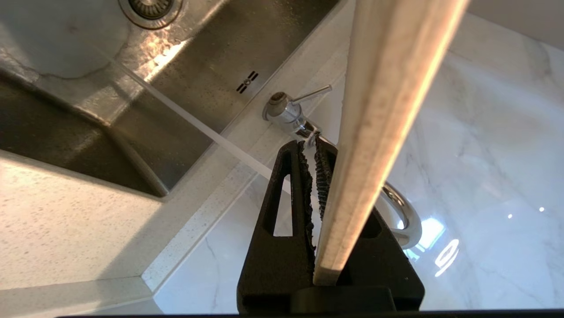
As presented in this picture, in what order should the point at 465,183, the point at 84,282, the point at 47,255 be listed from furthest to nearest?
the point at 465,183 → the point at 84,282 → the point at 47,255

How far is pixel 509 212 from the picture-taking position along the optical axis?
51.3 cm

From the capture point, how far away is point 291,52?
573 millimetres

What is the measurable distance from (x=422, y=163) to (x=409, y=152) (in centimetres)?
3.2

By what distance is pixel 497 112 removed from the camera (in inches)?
22.59

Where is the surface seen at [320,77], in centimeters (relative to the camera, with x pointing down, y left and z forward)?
(-19.3, -8.8, 65.4)

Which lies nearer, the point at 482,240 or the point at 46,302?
the point at 46,302

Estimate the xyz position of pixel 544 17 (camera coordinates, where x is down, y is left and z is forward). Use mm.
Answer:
(-282, -517, 553)

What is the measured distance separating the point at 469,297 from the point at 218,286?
0.45m

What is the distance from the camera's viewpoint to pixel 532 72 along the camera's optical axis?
0.58m

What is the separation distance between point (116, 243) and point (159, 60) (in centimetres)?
35.2

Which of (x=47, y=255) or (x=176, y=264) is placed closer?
(x=47, y=255)

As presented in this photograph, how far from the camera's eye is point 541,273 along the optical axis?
477mm

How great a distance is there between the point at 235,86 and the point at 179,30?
165 millimetres

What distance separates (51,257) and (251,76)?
429mm

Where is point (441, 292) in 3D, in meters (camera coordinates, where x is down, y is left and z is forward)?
(0.229, -0.277, 0.488)

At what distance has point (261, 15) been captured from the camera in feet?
1.94

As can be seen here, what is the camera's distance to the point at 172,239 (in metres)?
0.58

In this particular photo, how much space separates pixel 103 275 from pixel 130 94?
0.33 m

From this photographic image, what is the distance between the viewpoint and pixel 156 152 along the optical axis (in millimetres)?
528

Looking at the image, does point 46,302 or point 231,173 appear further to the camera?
point 231,173

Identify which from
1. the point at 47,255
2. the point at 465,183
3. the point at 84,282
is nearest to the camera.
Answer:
the point at 47,255

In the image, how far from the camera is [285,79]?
0.57 meters
